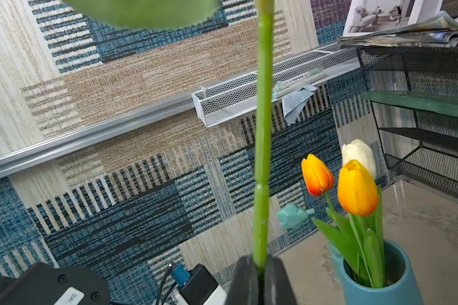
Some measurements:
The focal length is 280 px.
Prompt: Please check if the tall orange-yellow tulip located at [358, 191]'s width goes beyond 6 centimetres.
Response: no

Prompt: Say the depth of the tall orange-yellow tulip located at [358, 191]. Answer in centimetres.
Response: 23.6 centimetres

